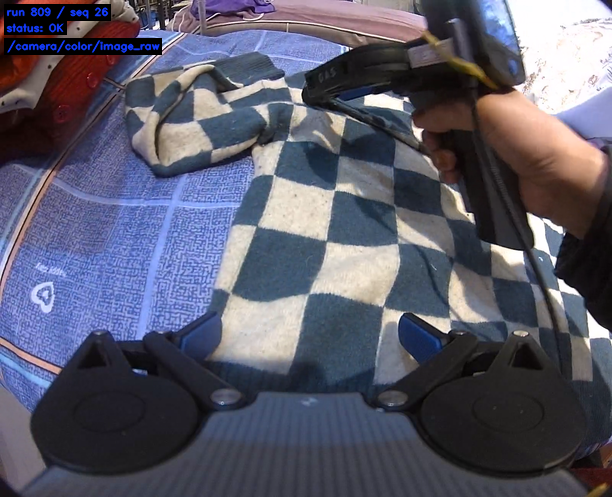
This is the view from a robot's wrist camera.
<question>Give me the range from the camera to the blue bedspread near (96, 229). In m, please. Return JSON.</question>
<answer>{"answer_m": 0.182}</answer>
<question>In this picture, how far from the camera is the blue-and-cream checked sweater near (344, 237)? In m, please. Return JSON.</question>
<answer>{"answer_m": 0.185}</answer>
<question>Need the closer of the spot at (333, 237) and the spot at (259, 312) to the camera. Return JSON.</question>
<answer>{"answer": "spot at (259, 312)"}</answer>
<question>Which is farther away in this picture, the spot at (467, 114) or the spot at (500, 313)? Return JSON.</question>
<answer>{"answer": "spot at (500, 313)"}</answer>
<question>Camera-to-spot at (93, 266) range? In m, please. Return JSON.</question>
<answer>{"answer_m": 0.165}</answer>
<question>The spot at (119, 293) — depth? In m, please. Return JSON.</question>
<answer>{"answer_m": 0.157}</answer>
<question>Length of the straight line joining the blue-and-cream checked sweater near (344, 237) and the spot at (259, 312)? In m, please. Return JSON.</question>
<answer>{"answer_m": 0.074}</answer>
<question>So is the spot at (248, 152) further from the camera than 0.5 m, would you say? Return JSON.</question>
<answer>{"answer": false}</answer>
